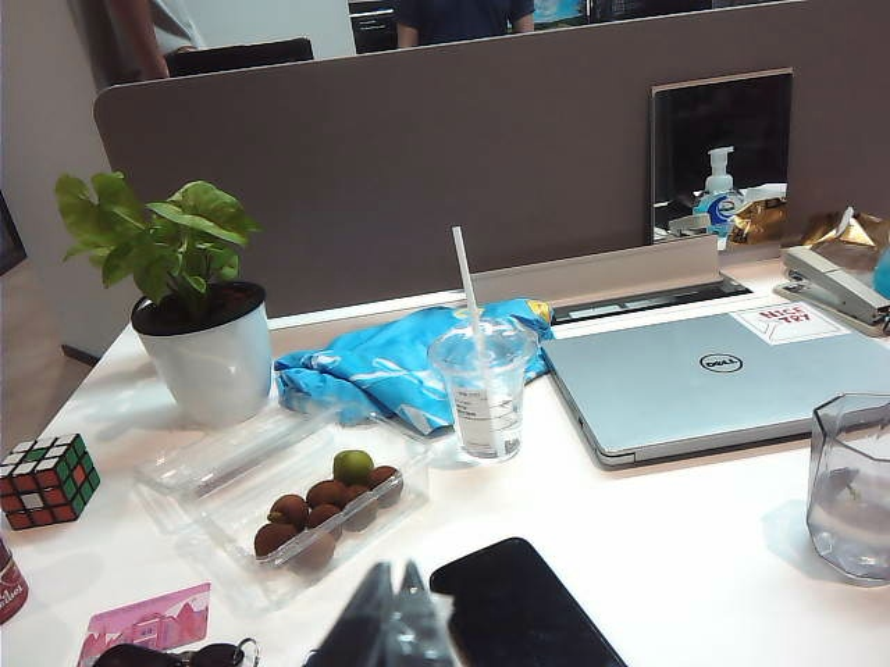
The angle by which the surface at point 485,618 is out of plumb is 89 deg.
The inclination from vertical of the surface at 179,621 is 89 deg.
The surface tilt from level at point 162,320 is 2 deg.
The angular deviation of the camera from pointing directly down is 65 deg.
